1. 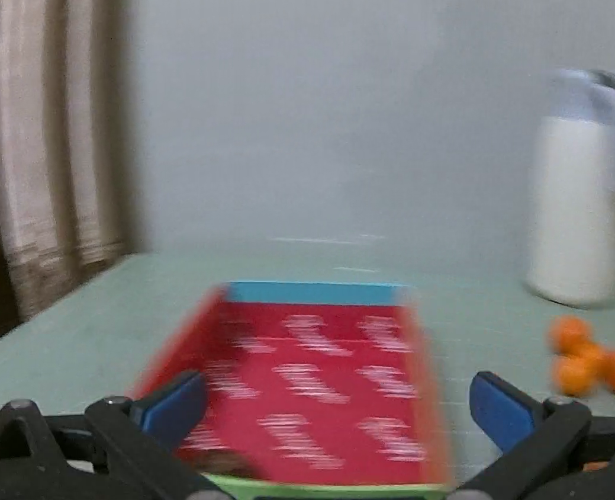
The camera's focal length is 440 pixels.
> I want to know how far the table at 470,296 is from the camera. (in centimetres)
47.3 cm
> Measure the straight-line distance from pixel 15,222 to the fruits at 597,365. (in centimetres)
78.8 cm
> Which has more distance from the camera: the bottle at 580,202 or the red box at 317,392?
the bottle
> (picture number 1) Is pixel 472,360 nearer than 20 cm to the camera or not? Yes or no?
no
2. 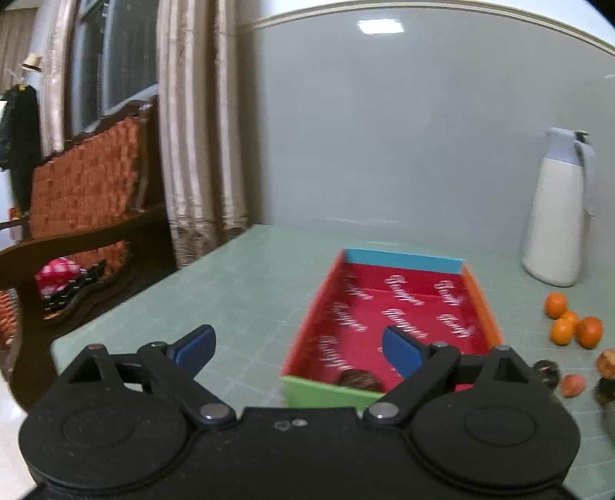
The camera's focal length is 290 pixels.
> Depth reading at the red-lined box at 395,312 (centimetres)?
32.0 cm
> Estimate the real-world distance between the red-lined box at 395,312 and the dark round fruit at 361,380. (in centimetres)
13.9 cm
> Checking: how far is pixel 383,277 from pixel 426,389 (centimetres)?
30.2 cm
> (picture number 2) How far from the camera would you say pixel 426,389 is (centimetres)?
6.7 cm
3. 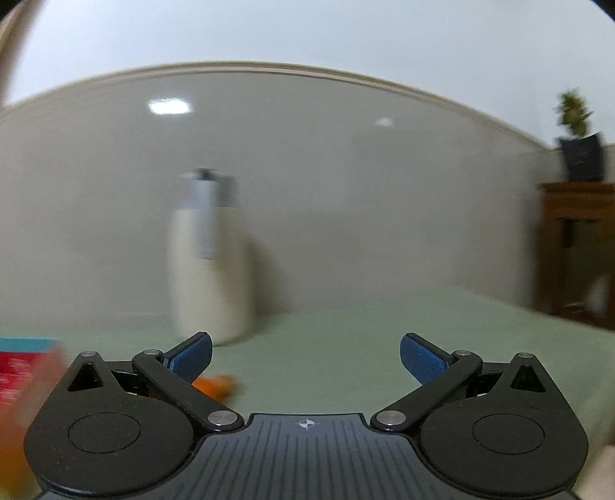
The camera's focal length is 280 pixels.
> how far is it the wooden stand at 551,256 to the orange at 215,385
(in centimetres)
106.6 cm
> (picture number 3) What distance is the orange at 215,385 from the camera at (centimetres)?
25.6 cm
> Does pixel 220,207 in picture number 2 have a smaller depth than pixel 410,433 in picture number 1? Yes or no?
no
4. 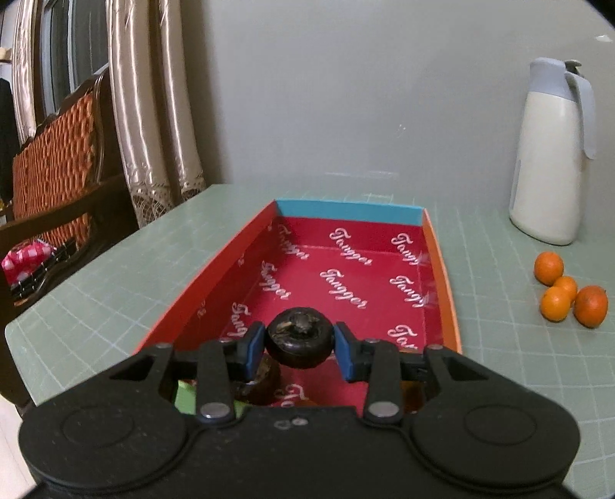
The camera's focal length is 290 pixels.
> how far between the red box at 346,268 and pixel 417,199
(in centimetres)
25.3 cm
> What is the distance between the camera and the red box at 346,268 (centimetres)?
27.8 cm
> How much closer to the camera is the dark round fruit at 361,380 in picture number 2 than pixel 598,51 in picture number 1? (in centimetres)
25.9 cm
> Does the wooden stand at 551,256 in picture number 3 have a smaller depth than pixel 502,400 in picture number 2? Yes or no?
no
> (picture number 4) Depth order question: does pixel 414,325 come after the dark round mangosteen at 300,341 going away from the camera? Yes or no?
yes
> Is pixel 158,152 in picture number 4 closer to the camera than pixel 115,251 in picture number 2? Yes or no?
yes
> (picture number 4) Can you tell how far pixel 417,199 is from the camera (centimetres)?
44.8 cm
